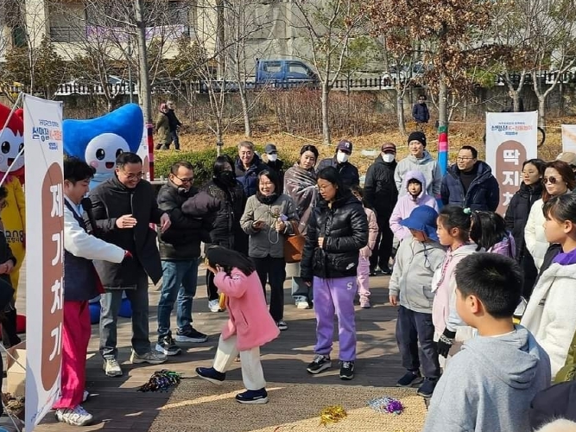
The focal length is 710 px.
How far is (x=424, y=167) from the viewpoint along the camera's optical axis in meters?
8.59

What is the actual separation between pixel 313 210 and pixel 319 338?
1.08 meters

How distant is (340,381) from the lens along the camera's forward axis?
5.72 metres

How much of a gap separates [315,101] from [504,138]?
1297 centimetres

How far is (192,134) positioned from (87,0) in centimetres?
856

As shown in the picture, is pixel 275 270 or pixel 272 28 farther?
pixel 272 28

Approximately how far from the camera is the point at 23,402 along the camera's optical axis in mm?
5145

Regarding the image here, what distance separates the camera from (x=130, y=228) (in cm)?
564

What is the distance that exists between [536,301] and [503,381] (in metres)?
1.32

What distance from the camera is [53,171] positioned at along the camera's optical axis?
13.6 ft

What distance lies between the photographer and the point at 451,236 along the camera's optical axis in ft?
15.5

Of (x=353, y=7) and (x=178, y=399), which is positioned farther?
(x=353, y=7)

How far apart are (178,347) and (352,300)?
1.71m

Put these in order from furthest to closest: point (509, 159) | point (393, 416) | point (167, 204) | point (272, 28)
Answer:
1. point (272, 28)
2. point (509, 159)
3. point (167, 204)
4. point (393, 416)

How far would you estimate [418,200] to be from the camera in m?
7.76

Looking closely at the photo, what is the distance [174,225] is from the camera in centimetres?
625

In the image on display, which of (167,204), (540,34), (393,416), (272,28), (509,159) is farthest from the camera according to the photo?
(272,28)

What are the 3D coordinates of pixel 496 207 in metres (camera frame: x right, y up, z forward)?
(2.50, 0.10, 8.47)

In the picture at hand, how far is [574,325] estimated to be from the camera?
3516mm

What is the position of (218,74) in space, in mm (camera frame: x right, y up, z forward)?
(-2347, 4797, 24011)

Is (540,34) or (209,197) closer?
(209,197)

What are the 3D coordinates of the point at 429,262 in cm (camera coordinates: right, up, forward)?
(105, -34, 526)

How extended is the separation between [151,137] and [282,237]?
335 centimetres
